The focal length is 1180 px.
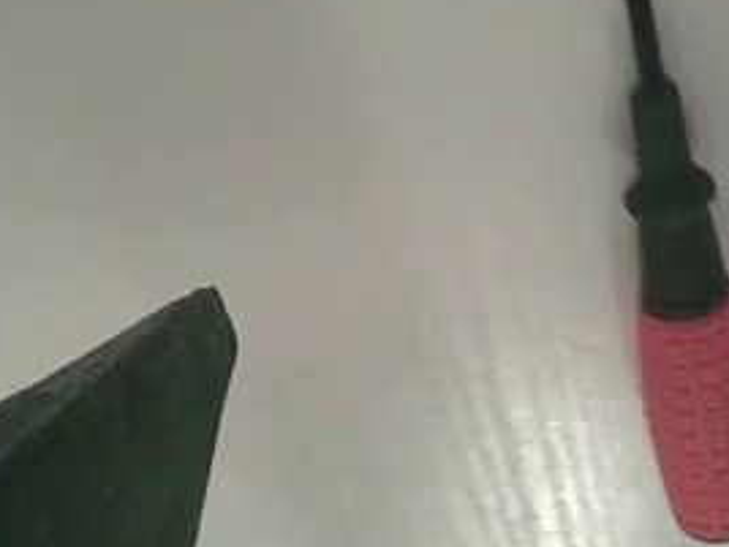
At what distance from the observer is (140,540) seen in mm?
124

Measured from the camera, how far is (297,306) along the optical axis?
9.24 inches

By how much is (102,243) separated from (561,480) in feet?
0.356

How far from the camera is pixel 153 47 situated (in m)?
0.205

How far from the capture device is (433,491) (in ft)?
0.862

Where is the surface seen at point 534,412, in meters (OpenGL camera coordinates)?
(0.036, -0.029, -0.247)

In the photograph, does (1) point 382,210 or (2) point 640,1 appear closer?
(2) point 640,1

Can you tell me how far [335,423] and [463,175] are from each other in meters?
0.067

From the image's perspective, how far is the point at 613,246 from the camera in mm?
220

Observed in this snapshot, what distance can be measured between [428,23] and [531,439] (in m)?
0.098

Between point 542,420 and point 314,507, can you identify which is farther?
point 314,507

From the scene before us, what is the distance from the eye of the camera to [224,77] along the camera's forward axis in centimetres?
20.6

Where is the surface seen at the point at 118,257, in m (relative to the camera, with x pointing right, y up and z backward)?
(-0.045, 0.004, -0.232)

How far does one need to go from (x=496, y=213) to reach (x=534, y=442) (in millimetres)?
59

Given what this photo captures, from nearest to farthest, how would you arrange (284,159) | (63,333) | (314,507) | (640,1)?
1. (640,1)
2. (284,159)
3. (63,333)
4. (314,507)

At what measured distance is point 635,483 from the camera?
257mm

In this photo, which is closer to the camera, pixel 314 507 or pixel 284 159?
pixel 284 159

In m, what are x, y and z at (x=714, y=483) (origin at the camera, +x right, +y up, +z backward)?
(0.071, -0.042, -0.232)

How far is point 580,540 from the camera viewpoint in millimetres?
269

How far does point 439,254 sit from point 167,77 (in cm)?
5.9

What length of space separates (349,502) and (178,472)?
0.445 ft

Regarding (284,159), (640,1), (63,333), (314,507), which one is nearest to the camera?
(640,1)

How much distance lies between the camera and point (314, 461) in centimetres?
26.0
